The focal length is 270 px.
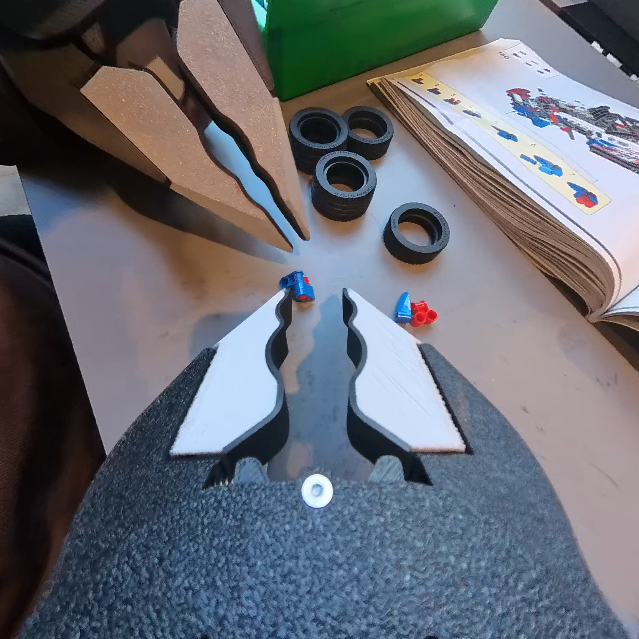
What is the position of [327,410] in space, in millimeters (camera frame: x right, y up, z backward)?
(5, -51, -150)

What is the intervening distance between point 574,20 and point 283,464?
1.939 ft

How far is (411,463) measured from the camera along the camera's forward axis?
6.3 cm

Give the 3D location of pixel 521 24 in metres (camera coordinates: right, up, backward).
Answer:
(0.234, 0.341, -0.311)

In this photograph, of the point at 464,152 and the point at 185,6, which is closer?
the point at 185,6

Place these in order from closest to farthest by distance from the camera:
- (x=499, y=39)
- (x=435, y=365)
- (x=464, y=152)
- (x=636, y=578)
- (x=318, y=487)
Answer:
(x=318, y=487)
(x=435, y=365)
(x=636, y=578)
(x=464, y=152)
(x=499, y=39)

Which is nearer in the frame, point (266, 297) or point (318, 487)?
point (318, 487)

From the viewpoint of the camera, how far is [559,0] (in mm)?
343

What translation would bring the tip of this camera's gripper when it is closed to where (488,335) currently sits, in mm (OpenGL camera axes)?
(111, -25, -23)

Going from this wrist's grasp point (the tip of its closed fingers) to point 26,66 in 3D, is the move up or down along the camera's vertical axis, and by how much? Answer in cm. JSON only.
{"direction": "up", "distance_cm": 7.7}

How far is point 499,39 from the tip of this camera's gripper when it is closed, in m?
0.38

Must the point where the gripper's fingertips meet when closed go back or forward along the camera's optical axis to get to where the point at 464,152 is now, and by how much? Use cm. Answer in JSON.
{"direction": "forward", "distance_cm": 5.1}

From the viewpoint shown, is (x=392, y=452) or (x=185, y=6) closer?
(x=392, y=452)

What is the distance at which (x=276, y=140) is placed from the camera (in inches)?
4.91

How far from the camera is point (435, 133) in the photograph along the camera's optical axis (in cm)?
21.7

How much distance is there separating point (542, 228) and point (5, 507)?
0.33 m

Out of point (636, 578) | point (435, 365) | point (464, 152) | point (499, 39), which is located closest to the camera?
point (435, 365)

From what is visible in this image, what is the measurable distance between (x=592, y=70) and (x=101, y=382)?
0.54 m

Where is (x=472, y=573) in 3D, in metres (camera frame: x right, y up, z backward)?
(0.024, -0.040, -0.042)

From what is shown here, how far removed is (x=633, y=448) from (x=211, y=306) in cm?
26.8

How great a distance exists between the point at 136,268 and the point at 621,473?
1.024 ft

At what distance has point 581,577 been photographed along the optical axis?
0.04m

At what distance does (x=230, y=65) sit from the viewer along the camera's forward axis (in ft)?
0.37

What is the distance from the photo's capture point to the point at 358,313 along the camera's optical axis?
0.374 feet

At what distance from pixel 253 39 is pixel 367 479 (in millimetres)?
209

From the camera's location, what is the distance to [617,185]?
0.615 feet

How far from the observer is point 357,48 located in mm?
224
